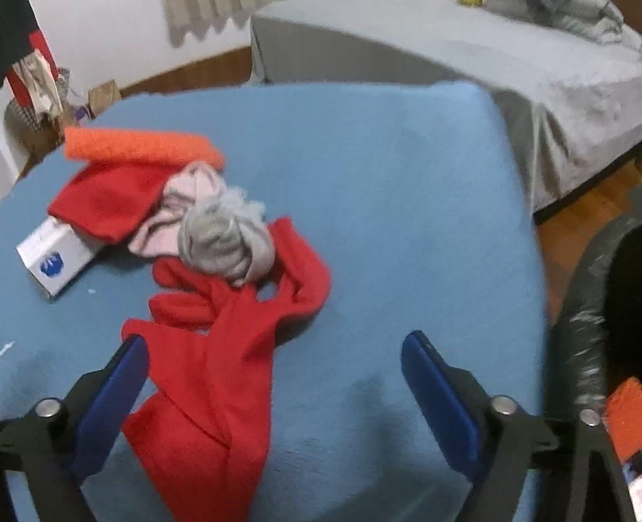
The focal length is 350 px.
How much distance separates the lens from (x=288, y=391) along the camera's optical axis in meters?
0.147

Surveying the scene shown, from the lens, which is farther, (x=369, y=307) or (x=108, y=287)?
(x=108, y=287)

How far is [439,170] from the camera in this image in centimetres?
24.7

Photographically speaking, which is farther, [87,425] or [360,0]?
[360,0]

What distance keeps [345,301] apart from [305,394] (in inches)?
2.08

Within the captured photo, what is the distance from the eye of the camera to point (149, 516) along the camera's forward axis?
0.104 meters

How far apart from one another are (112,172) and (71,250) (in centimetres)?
6.2

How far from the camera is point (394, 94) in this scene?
13.79 inches

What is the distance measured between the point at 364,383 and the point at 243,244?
0.286 feet

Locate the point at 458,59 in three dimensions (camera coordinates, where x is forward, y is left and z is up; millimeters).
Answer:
(638, -329, 445)

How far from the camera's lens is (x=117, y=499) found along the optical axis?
0.107m

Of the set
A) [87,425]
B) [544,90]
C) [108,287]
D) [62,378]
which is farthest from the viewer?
[544,90]

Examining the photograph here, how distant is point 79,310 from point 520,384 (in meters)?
0.258

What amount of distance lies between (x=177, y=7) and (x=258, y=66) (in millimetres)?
752

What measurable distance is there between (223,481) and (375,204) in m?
0.184

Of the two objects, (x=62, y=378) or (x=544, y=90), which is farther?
(x=544, y=90)

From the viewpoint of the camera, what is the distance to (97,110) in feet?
5.866

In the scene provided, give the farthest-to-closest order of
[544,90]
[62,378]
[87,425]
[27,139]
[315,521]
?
[27,139]
[544,90]
[62,378]
[315,521]
[87,425]

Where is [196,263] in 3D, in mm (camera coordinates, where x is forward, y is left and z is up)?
(171, 65, -2)

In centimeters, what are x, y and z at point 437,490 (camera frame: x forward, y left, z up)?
(10.9, -5.0, -9.1)

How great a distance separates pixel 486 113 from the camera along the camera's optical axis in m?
0.320

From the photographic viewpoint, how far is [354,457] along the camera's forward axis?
4.87 inches

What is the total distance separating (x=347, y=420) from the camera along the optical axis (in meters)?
0.135
